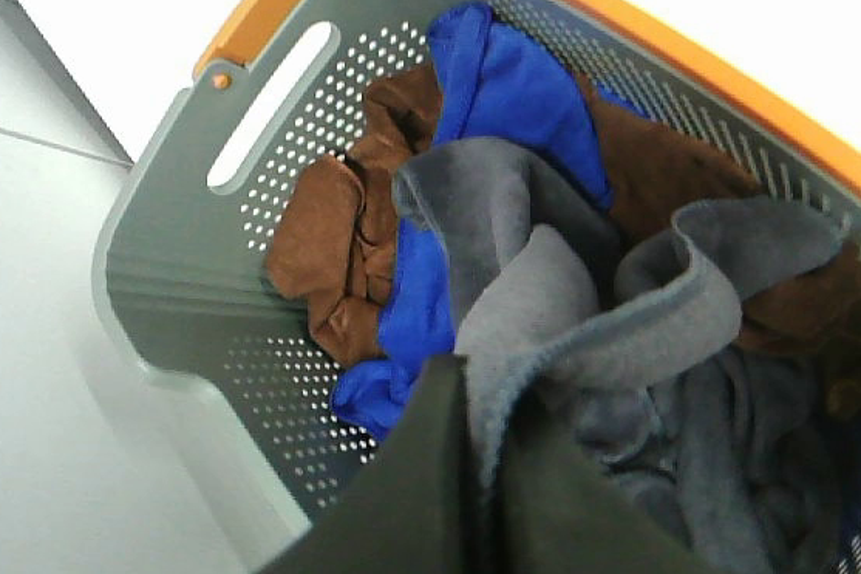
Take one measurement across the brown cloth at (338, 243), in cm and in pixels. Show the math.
True size ≈ 17.0 cm
Edge pixels: (315, 341), (377, 81)
Apparent size = √((377 − 315)² + (341 − 81)²) = 267 px
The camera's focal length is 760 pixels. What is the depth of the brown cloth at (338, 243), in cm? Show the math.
Distance from the camera = focal length × true size / apparent size = 760 × 17.0 / 267 = 48.4 cm
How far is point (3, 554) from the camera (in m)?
0.322
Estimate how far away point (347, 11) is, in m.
0.425
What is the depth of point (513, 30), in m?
0.424
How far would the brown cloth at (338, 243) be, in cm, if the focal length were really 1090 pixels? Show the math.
Distance from the camera = focal length × true size / apparent size = 1090 × 17.0 / 267 = 69.4 cm
